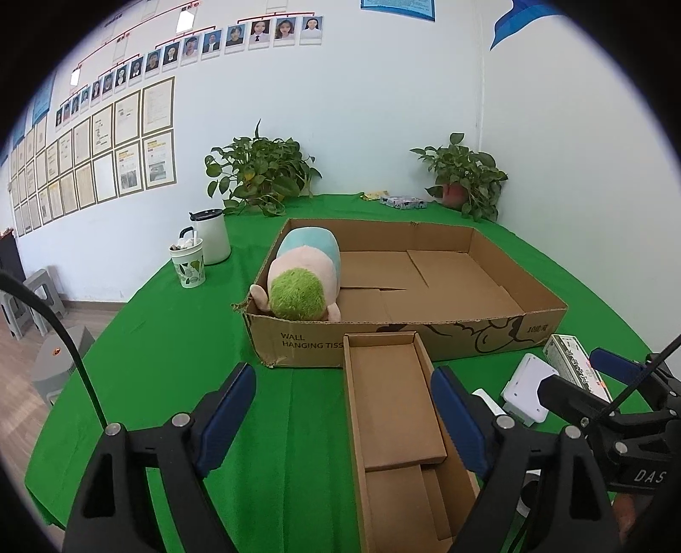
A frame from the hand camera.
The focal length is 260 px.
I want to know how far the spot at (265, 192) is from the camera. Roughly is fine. 92 cm
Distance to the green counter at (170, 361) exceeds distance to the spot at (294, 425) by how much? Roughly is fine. 5 cm
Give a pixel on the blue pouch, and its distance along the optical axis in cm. No blue pouch in view, so I can't say.
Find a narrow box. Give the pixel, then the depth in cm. (392, 408), 20 cm
